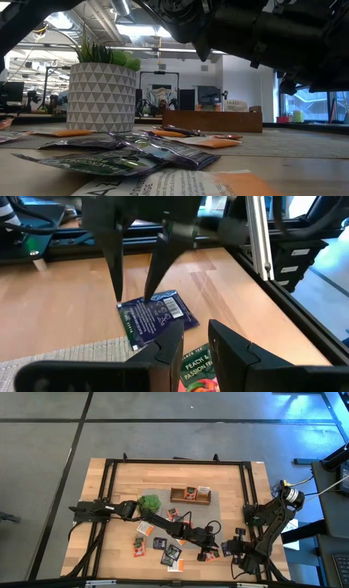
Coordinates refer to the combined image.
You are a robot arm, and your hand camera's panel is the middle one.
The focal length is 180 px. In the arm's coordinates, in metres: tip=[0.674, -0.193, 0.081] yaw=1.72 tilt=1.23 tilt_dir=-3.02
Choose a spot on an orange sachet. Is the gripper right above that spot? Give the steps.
Orange sachet: pixel (199, 370)
Going straight down, the gripper lands at: (182, 376)
Offset right in the image ~ 0.015 m
Offset up in the image ~ 0.006 m
Image right, in the arm's axes = (cos(yaw), sin(yaw)) = (cos(1.72), sin(1.72)) = (-0.149, 0.989)
Image up, in the arm's axes = (-sin(yaw), cos(yaw)) = (-0.989, -0.149)
Move = offset right * image right + offset up * image up = 0.015 * (-0.149, 0.989) + 0.006 * (-0.989, -0.149) = (-0.008, 0.014) m
Target = tip + move = (0.674, -0.193) + (-0.008, 0.014) = (0.666, -0.179) m
Length of the move = sqrt((-0.008)**2 + 0.014**2) = 0.016 m
Lined up (within 0.02 m)? 0.016 < 0.02, so yes
